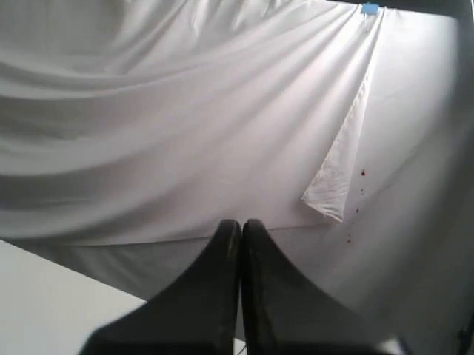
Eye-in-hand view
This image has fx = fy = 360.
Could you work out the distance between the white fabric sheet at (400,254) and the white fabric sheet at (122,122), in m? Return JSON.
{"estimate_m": 1.10}
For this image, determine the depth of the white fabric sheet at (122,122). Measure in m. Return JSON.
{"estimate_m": 1.41}
